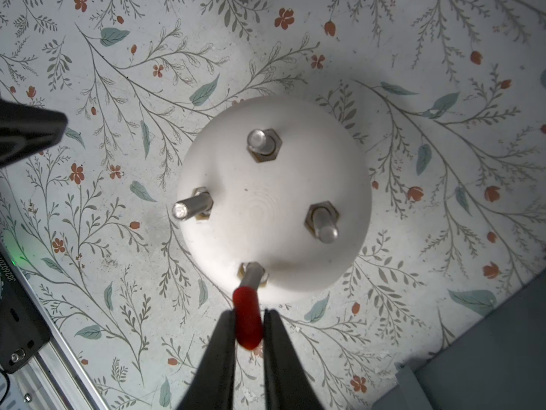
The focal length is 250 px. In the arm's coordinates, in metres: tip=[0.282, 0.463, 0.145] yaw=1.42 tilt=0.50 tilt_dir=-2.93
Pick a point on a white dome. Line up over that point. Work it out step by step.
White dome: at (273, 200)
Going straight down, the gripper lands at: (254, 324)
Gap right in the image ≈ 0.006 m
Gap up in the image ≈ 0.042 m
Image right, in the arm's axes = (cos(yaw), sin(yaw)) = (cos(1.42), sin(1.42)) = (0.150, 0.989)
Image up, in the arm's axes = (-sin(yaw), cos(yaw)) = (-0.989, 0.150)
Move = gap right × image right + gap up × image up = 0.006 × (0.150, 0.989) + 0.042 × (-0.989, 0.150) = (-0.041, 0.012) m
Target = tip + move = (0.282, 0.463) + (-0.041, 0.012) = (0.241, 0.475) m
Length of the move = √((-0.041)² + 0.012²) = 0.043 m
Already lined up (within 0.02 m)? 0.043 ≥ 0.02, so no
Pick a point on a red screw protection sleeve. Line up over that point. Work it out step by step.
Red screw protection sleeve: at (245, 322)
Going straight down, the gripper lands at: (254, 324)
Gap right in the image ≈ 0.000 m
Gap up in the image ≈ 0.009 m
Image right, in the arm's axes = (cos(yaw), sin(yaw)) = (cos(1.42), sin(1.42)) = (0.150, 0.989)
Image up, in the arm's axes = (-sin(yaw), cos(yaw)) = (-0.989, 0.150)
Move = gap right × image right + gap up × image up = 0.000 × (0.150, 0.989) + 0.009 × (-0.989, 0.150) = (-0.009, 0.001) m
Target = tip + move = (0.282, 0.463) + (-0.009, 0.001) = (0.273, 0.464) m
Length of the move = √((-0.009)² + 0.001²) = 0.009 m
Already lined up (within 0.02 m)? 0.009 < 0.02, so yes
